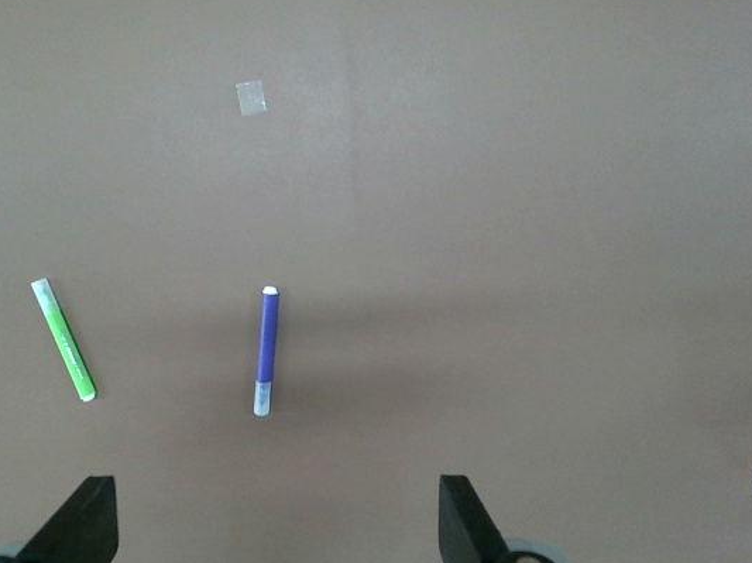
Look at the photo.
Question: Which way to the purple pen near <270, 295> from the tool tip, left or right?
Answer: left

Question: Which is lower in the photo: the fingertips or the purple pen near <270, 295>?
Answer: the fingertips

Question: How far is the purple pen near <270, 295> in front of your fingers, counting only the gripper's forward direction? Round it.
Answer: 0.38 m

